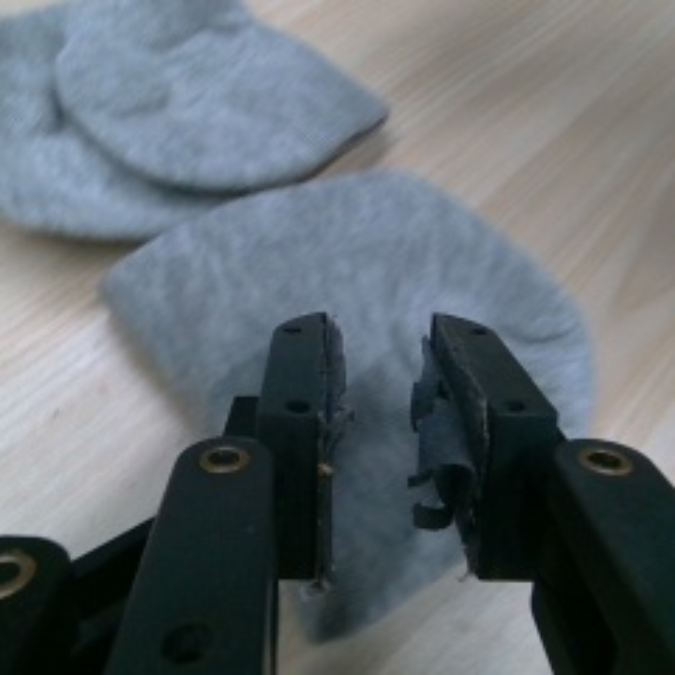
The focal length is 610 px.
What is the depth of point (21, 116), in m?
0.133
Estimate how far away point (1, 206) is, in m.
0.114
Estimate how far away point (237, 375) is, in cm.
10.1
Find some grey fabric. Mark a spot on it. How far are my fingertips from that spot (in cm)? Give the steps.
Where the fingertips would meet: pixel (384, 372), depth ≈ 11.2 cm
Grey fabric: pixel (212, 102), depth ≈ 14.6 cm
Forward = object depth - fingertip depth = 14.6 - 11.2 = 3.4 cm
Right of the fingertips ≈ -3.8 cm
Down from the fingertips ≈ -6.3 cm
Total distance = sqrt(forward^2 + right^2 + down^2) = sqrt(3.4^2 + (-3.8)^2 + (-6.3)^2) = 8.1 cm
